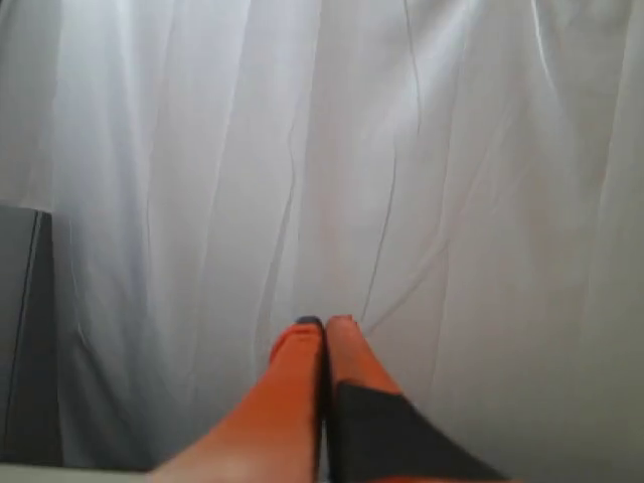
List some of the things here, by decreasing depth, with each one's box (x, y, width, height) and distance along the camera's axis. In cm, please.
- gray panel: [3, 212, 58, 254]; 95.3 cm
- white curtain: [0, 0, 644, 483]; 78.1 cm

